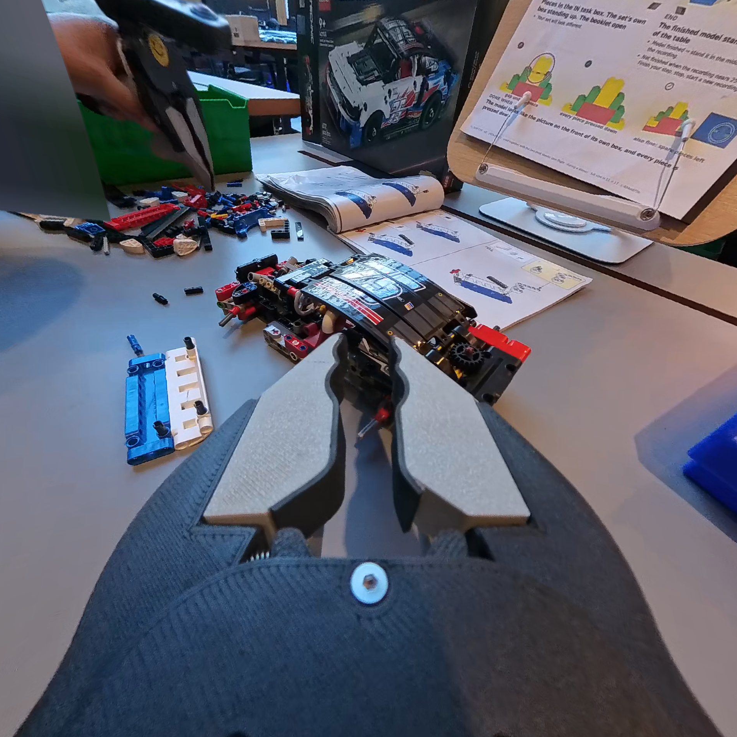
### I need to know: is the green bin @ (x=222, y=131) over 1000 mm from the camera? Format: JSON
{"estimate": false}

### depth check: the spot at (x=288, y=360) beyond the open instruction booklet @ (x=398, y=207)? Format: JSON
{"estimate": false}

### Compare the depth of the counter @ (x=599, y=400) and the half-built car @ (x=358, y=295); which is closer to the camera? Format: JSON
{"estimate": "half-built car"}

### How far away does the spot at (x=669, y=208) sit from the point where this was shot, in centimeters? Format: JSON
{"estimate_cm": 32.1}

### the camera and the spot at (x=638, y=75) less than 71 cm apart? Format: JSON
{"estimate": true}

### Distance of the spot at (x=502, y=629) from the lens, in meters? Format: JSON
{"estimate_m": 0.045}

